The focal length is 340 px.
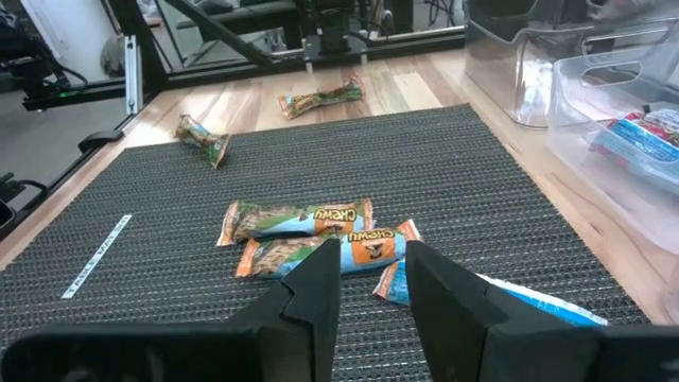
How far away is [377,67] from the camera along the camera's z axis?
2.151 ft

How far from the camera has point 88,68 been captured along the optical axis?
3588mm

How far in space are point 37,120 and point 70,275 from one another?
55.3 cm

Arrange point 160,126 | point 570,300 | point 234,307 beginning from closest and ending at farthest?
point 570,300
point 234,307
point 160,126

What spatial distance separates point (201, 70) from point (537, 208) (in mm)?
687

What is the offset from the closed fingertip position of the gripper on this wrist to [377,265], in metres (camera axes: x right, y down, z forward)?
(0.014, 0.033, 0.138)

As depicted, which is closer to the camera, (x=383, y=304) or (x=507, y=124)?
(x=383, y=304)

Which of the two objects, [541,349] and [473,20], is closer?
[541,349]

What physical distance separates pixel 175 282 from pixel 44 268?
0.452 ft

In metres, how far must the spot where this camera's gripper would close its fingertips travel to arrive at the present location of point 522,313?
0.052

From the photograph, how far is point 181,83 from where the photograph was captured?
2.318ft

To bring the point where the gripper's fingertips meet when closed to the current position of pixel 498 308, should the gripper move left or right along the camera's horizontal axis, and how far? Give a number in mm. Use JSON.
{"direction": "right", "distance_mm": 18}

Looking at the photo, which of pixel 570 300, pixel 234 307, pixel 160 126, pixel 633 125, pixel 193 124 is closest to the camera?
pixel 570 300

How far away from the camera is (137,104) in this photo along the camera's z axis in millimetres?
630

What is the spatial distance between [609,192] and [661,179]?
0.035 metres

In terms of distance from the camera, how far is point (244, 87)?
0.657m

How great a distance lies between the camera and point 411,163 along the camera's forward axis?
14.44 inches

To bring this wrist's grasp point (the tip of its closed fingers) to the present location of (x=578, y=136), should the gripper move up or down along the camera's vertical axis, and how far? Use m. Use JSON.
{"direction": "up", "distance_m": 0.071}

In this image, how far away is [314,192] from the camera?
347 millimetres

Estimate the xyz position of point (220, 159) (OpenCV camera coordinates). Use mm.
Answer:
(-145, -39, 407)

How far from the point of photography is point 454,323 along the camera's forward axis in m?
0.071

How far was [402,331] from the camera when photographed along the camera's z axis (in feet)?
0.705

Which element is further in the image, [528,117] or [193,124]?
[193,124]

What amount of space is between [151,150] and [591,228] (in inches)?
20.40

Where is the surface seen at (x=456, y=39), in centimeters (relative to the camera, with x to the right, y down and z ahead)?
(22.6, -30.5, 68.4)

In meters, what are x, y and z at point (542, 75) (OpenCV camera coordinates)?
(0.212, -0.124, 0.364)

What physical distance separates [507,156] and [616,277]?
16.0cm
